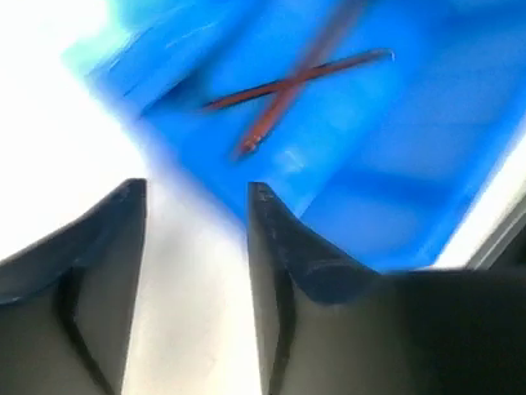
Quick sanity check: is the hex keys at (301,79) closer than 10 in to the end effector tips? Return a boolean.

true

